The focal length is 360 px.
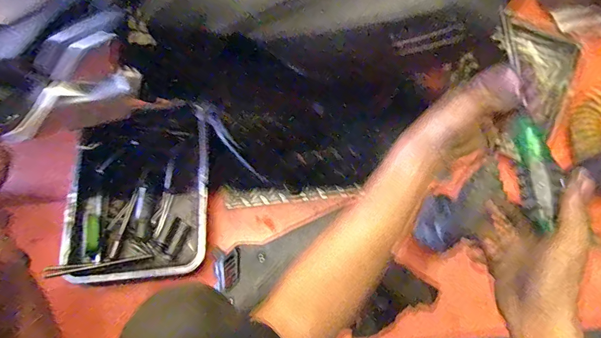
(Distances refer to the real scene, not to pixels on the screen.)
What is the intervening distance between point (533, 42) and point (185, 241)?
0.928 meters

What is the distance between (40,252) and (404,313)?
77.7 cm

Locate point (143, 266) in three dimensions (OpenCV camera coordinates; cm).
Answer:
(-31.1, 19.3, 71.8)

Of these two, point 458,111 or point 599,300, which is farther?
point 599,300

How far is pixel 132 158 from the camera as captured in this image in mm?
801

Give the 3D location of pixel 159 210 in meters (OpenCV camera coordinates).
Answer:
(-0.299, 0.088, 0.773)

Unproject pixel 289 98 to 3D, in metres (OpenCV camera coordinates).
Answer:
(-0.023, -0.150, 0.776)

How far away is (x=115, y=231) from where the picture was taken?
0.747 metres

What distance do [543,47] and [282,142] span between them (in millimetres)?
664

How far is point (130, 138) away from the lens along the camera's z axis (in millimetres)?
806

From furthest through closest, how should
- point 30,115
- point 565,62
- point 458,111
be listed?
point 565,62
point 30,115
point 458,111

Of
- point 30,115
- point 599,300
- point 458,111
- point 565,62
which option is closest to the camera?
point 458,111

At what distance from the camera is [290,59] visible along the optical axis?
0.739 metres

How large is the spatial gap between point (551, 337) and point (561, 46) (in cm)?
82.5

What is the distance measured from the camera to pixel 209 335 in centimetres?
38.7

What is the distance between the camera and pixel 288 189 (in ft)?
2.619

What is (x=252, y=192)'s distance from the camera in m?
0.796

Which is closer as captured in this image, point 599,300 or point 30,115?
point 30,115

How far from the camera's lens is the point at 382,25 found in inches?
27.49

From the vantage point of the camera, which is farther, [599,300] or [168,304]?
[599,300]

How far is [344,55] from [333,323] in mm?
530

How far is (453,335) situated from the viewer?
2.249 ft

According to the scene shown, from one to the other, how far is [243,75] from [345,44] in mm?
215
